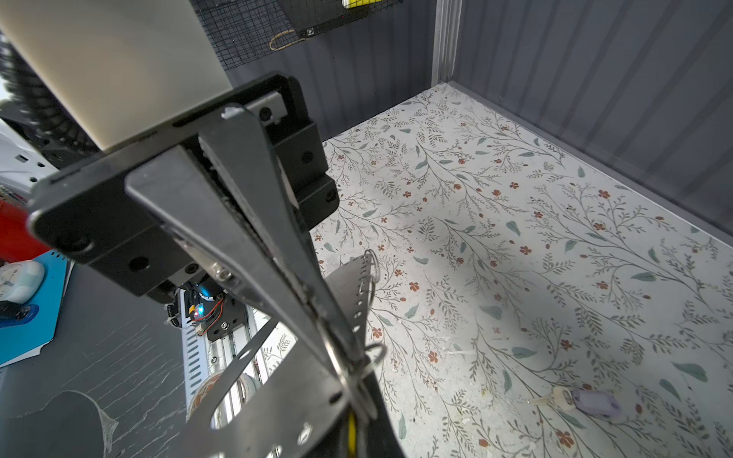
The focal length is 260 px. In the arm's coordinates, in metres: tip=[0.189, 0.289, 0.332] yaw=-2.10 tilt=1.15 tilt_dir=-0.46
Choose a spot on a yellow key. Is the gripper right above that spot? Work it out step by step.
Yellow key: at (351, 434)
Spot straight below the gripper: (356, 371)
Error right in the picture ≈ 0.004 m
Error up in the picture ≈ -0.019 m
Picture right, in the arm's axes = (cos(yaw), sin(yaw)) = (cos(-2.10), sin(-2.10)) = (-0.505, -0.863)
Picture up, in the arm's axes = (-sin(yaw), cos(yaw)) = (0.863, -0.505)
Move = error right × picture right + error up × picture up = 0.004 × (-0.505, -0.863) + (-0.019) × (0.863, -0.505) = (-0.018, 0.006) m
Target = tip + move = (0.189, 0.289) + (-0.018, 0.006) = (0.171, 0.295) m
Distance to move = √((-0.018)² + 0.006²) = 0.019 m
Lined up (within 0.02 m)? 0.019 < 0.02, so yes
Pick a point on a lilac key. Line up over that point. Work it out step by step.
Lilac key: at (594, 403)
Spot straight below the gripper: (356, 371)
Error right in the picture ≈ 0.248 m
Error up in the picture ≈ 0.022 m, after correcting for the viewing angle (in raw pixels, the point is below the landing spot)
Picture right, in the arm's axes = (cos(yaw), sin(yaw)) = (cos(-2.10), sin(-2.10)) = (-0.505, -0.863)
Picture up, in the arm's axes = (-sin(yaw), cos(yaw)) = (0.863, -0.505)
Move = error right × picture right + error up × picture up = 0.248 × (-0.505, -0.863) + 0.022 × (0.863, -0.505) = (-0.106, -0.225) m
Target = tip + move = (0.189, 0.289) + (-0.106, -0.225) = (0.083, 0.064) m
Distance to move = √((-0.106)² + (-0.225)²) = 0.249 m
Already lined up (within 0.02 m)? 0.249 ≥ 0.02, so no
